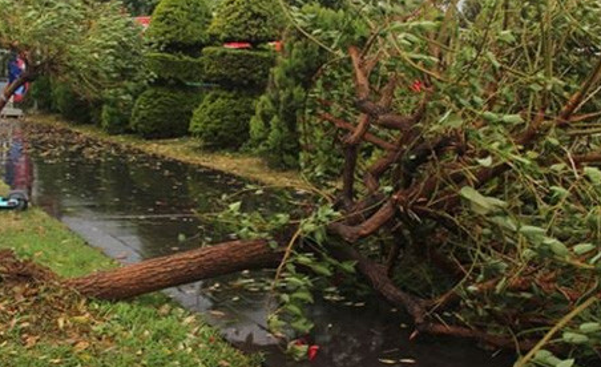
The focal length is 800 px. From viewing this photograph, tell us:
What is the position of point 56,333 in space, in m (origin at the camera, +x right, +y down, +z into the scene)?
(-1.40, 0.86, 4.52)

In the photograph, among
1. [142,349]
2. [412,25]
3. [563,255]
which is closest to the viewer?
[563,255]

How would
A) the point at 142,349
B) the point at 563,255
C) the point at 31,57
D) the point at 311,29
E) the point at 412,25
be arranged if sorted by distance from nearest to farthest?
the point at 563,255, the point at 412,25, the point at 142,349, the point at 311,29, the point at 31,57

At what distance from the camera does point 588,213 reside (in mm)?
3290

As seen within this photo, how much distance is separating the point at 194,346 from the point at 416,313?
129 cm

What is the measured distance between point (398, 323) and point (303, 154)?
1666 millimetres

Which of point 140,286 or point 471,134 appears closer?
point 471,134

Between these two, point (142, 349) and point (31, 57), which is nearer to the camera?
point (142, 349)

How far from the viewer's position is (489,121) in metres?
3.62

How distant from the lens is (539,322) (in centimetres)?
423

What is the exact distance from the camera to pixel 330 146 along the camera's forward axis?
20.1 ft

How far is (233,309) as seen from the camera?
5.42 m

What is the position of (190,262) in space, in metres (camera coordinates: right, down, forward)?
(-0.69, 0.50, 5.04)

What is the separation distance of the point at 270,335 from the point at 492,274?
1.41 metres

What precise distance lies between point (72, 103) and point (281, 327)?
1834 centimetres

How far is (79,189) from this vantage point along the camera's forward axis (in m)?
10.6

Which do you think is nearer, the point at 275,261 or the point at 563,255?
the point at 563,255

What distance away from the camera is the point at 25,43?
853 centimetres

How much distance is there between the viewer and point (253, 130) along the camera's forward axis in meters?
13.4

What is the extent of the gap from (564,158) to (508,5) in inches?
35.0

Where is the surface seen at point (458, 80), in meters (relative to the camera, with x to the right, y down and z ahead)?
(0.76, -0.50, 3.93)

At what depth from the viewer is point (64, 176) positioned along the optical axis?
1185 cm

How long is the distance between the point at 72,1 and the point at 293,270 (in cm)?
655
